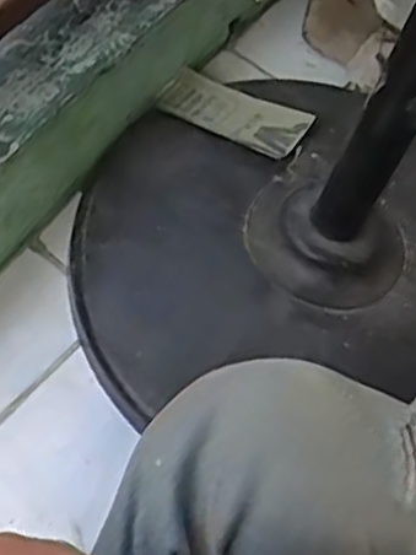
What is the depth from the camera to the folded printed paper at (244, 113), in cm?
69.4
